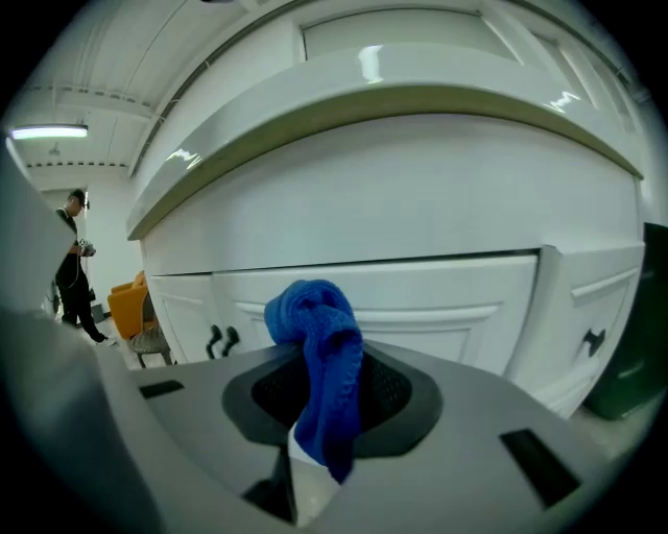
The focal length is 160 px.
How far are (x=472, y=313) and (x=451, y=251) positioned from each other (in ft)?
0.15

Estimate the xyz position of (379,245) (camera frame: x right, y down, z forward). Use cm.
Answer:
(2.7, -1.2, 9.4)

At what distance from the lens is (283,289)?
12.0 centimetres

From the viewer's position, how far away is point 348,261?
0.332 ft

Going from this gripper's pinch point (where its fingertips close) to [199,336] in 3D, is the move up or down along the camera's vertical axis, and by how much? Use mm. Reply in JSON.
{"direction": "down", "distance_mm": 60}

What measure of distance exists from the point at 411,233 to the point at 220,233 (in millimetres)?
160

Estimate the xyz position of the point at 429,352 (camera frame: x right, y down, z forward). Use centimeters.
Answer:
(7.1, 6.5, 10.0)

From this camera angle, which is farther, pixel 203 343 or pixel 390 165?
pixel 203 343

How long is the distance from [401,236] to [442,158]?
0.05 metres

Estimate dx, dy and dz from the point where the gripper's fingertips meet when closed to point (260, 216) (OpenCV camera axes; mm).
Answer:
(-51, -91, 6)

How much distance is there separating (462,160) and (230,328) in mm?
252

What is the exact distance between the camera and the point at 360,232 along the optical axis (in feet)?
0.31

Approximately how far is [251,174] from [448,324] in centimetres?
18.5

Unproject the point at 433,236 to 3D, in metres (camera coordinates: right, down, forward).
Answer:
(0.058, -0.017, 0.083)

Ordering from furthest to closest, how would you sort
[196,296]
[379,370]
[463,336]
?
[196,296]
[463,336]
[379,370]

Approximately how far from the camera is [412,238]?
8.7cm

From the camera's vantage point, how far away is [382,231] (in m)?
0.09

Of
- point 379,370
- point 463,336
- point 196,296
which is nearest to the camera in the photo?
point 379,370

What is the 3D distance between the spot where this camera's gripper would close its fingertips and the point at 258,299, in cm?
7.0

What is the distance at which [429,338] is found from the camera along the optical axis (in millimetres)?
98

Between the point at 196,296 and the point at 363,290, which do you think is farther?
the point at 196,296

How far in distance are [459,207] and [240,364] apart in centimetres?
14.4

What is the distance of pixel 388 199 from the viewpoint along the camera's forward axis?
0.09m

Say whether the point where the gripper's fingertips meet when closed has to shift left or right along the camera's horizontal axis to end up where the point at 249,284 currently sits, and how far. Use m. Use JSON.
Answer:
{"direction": "left", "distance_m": 0.069}

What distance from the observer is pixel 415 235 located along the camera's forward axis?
0.283 ft

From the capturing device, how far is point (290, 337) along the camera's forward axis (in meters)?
0.09

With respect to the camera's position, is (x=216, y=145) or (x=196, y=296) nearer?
(x=216, y=145)
